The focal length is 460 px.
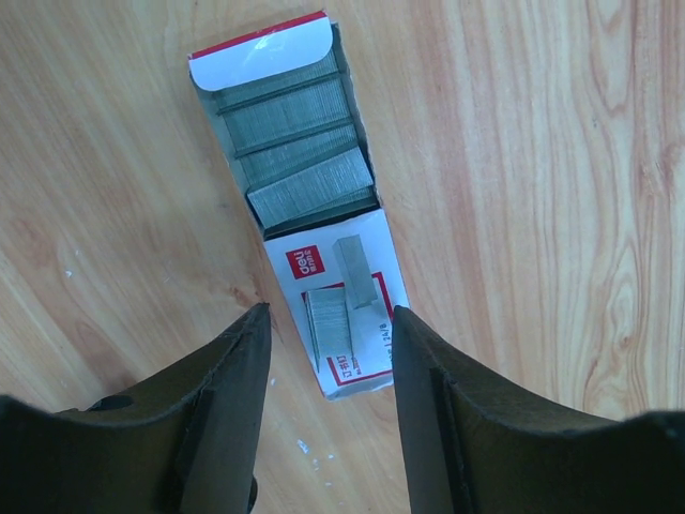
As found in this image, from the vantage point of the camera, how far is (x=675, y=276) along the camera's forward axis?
168mm

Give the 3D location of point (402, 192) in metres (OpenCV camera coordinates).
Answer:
(0.019, -0.021, 0.148)

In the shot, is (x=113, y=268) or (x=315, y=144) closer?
(x=315, y=144)

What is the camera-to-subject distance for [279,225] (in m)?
0.142

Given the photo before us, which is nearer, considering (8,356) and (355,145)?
(355,145)

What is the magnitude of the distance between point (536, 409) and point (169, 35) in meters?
0.125

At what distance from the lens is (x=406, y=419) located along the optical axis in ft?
0.388

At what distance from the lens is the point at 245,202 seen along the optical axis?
0.138 metres

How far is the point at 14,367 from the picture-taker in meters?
0.170

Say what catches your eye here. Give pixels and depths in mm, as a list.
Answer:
- red-and-white cardboard staple box [263, 59]: 118 mm

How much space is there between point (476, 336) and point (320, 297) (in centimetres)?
6.6

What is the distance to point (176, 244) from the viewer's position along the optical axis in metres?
0.152

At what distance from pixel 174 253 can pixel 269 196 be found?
0.136ft

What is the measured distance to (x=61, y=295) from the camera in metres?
0.158

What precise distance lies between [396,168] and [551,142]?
4.9 cm

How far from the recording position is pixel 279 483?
8.13 inches

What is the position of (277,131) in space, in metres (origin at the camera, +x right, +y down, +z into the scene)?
(-0.018, -0.035, 0.129)

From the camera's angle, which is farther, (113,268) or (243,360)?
(113,268)
